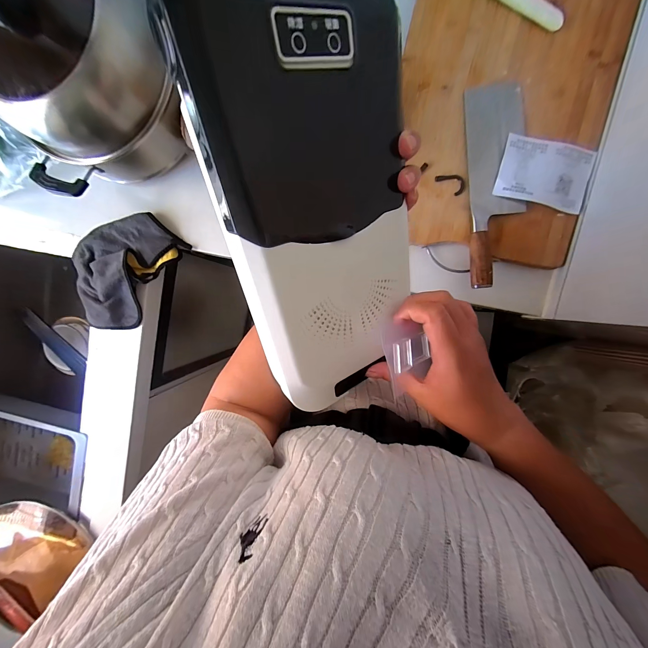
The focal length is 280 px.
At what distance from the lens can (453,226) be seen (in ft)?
1.516

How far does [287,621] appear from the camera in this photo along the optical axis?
4.82 inches

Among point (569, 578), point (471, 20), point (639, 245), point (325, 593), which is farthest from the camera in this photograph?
point (471, 20)

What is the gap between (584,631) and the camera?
13.7 centimetres

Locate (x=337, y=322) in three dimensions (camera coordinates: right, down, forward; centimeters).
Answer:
(1.1, -0.1, 22.5)

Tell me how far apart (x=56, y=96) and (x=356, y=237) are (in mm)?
490

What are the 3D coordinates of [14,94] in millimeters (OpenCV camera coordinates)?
(-403, -299, 359)

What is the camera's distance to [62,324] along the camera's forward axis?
27.71 inches

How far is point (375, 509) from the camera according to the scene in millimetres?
155

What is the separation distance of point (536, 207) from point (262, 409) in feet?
1.695

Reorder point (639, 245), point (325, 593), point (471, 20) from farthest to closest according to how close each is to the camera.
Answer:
point (471, 20), point (639, 245), point (325, 593)

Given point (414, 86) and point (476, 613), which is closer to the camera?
point (476, 613)

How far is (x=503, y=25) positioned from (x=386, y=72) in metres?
0.463

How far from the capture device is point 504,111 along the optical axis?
43.9 centimetres

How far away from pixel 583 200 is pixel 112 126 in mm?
754

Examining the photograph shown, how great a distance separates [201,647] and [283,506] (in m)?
0.063

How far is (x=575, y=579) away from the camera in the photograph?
0.154 metres

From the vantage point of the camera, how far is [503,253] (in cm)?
45.8

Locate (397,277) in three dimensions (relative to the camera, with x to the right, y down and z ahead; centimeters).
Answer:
(6.6, -4.2, 24.8)

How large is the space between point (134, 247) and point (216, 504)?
515 millimetres

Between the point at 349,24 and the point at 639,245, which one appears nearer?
the point at 349,24

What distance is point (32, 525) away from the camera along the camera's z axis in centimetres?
66.3

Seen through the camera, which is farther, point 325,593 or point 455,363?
point 455,363
